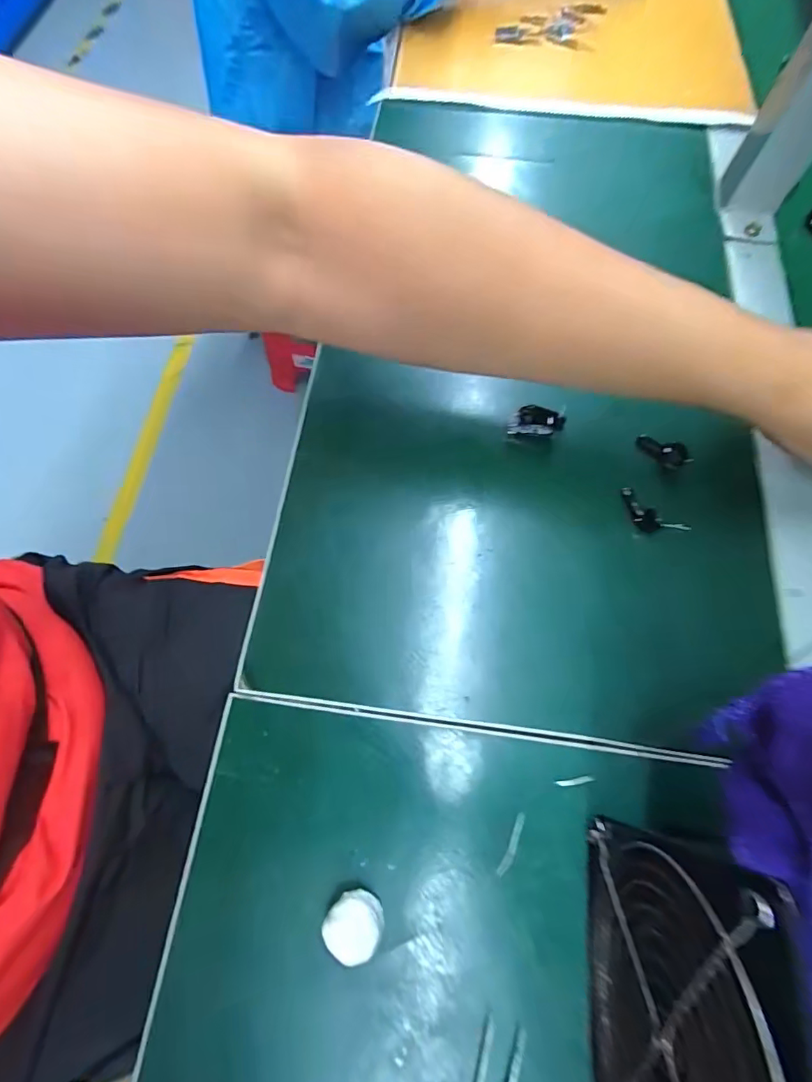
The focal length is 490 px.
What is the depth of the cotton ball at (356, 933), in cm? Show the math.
Opposite edges: (352, 889), (352, 967)
True size ≈ 3.5 cm
Size in pixels = 967 − 889 = 78 px
Distance = focal length × true size ÷ size in pixels = 490 × 3.5 ÷ 78 = 22.0 cm
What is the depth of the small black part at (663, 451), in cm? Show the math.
Opposite edges: (635, 446), (691, 458)
True size ≈ 3.7 cm
Size in pixels = √((691 − 635)² + (458 − 446)²) = 57 px
Distance = focal length × true size ÷ size in pixels = 490 × 3.7 ÷ 57 = 31.8 cm
